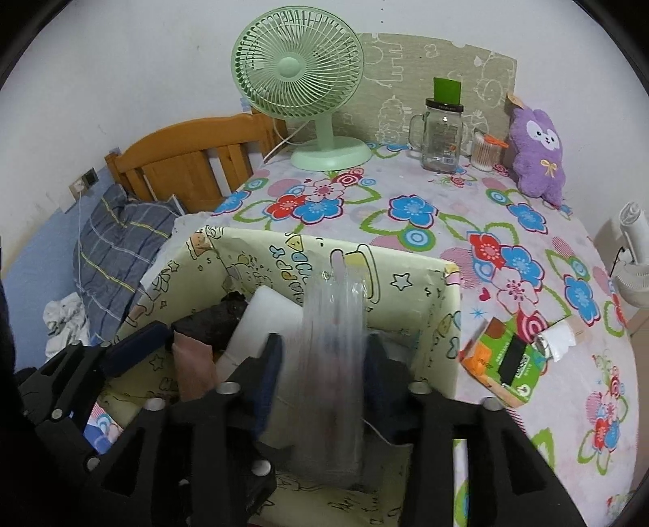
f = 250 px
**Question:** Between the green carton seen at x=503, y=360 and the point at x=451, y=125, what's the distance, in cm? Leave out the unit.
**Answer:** 39

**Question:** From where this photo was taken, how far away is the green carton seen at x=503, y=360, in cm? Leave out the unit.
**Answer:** 16

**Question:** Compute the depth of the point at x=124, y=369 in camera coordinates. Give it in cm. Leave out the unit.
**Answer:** 11

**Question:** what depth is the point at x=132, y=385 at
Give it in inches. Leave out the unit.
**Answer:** 5

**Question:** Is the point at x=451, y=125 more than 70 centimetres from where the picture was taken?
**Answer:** No.

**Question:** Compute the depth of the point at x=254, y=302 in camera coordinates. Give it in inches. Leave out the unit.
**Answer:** 6

